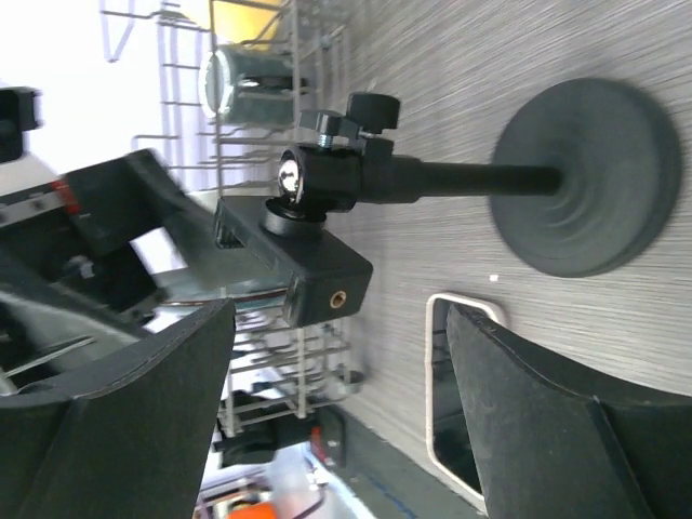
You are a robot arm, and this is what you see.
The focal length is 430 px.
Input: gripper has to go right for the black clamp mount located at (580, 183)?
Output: yes
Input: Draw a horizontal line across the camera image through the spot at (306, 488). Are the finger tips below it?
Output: No.
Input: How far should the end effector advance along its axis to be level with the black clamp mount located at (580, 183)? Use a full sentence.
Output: In the gripper's forward direction, the gap from the tips to the black clamp mount located at (580, 183) measures 9.4 centimeters.
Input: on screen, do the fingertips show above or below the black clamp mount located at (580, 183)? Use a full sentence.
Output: The fingertips appear below the black clamp mount located at (580, 183) in the shot.
